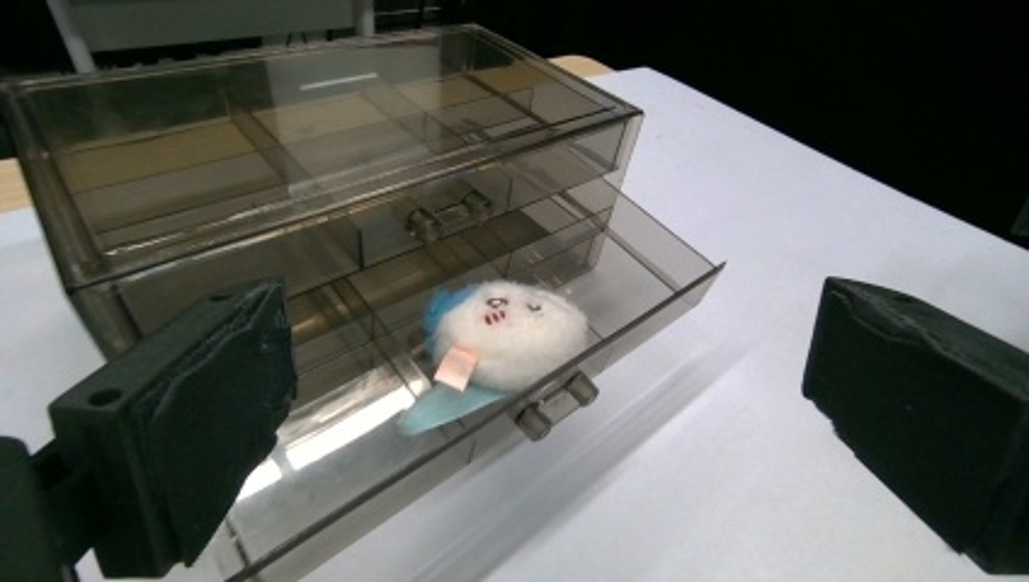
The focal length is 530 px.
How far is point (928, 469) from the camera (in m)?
0.068
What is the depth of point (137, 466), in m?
0.057
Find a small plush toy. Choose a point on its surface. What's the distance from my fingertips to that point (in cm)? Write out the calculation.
Where the fingertips would meet: at (559, 326), depth ≈ 11.4 cm
Small plush toy: at (506, 328), depth ≈ 18.3 cm
Forward = object depth - fingertip depth = 18.3 - 11.4 = 6.9 cm
Right of the fingertips ≈ -1.3 cm
Down from the fingertips ≈ 0.5 cm
Distance = √(forward² + right² + down²) = √(6.9² + (-1.3)² + 0.5²) = 7.0 cm
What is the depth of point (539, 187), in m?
0.238
